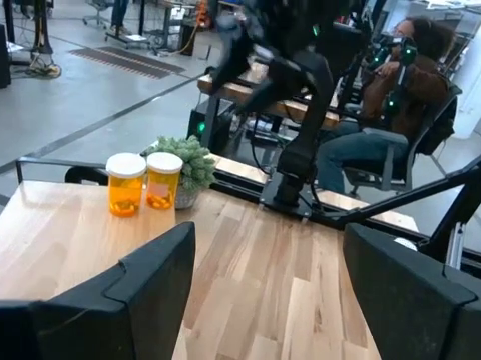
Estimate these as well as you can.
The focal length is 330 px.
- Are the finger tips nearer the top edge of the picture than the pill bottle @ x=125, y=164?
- no
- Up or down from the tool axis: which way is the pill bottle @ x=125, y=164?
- down
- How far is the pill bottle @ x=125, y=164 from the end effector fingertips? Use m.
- 0.33 metres
